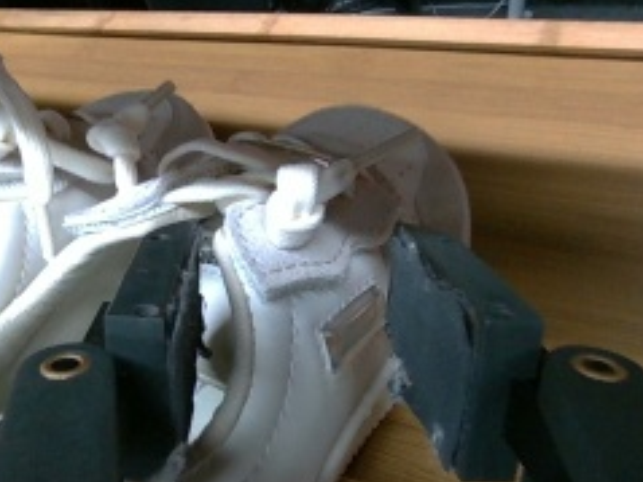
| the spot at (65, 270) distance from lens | 92 mm |
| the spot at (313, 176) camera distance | 92 mm |
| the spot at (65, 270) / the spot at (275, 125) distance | 156 mm |
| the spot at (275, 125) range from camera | 237 mm |
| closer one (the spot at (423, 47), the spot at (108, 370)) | The spot at (108, 370) |
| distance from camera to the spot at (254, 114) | 245 mm |
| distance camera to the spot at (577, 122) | 217 mm |
